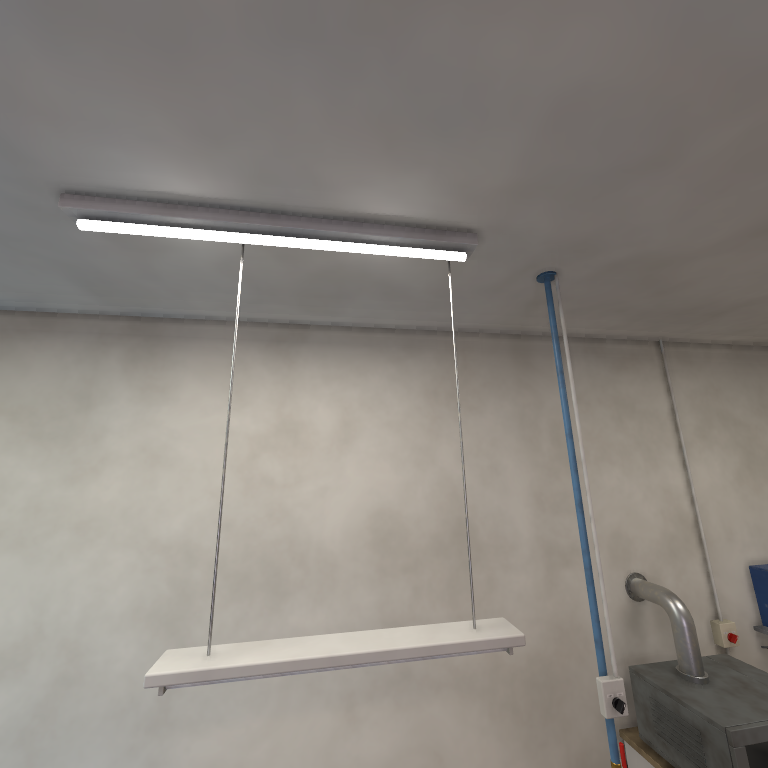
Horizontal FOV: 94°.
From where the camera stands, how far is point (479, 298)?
5.424 ft

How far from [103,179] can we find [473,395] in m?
1.730

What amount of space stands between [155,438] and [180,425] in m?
0.119

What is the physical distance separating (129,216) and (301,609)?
1642mm

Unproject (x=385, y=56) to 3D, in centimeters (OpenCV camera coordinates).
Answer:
(0.3, -62.9, 67.7)

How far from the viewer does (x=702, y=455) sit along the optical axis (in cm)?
212.6

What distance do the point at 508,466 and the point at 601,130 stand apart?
1.505 m

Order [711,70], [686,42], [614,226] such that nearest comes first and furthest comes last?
[686,42], [711,70], [614,226]

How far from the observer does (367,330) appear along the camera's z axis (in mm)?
1956

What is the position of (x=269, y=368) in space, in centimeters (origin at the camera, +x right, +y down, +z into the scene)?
(-59.0, -8.0, 181.6)

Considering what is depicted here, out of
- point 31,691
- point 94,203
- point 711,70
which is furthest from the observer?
point 31,691

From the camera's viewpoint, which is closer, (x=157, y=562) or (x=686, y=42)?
(x=686, y=42)

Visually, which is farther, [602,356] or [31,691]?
[602,356]

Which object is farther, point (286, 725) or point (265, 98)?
point (286, 725)

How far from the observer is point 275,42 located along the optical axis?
2.136 feet

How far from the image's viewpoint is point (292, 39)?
647mm

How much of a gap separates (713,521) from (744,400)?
33.23 inches

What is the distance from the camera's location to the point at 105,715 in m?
1.388

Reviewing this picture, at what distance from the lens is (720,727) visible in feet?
4.221

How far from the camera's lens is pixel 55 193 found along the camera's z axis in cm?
98.9

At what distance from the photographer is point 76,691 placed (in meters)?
1.390

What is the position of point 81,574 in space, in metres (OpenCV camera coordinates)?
(-1.271, 0.800, 1.481)

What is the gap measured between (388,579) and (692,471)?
1.898 m
